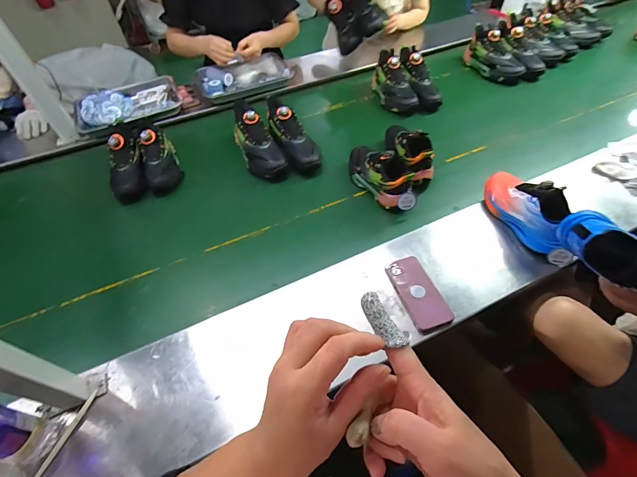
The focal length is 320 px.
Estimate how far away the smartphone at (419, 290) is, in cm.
67.4
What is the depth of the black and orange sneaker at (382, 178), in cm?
86.1
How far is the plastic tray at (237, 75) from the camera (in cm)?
123.8
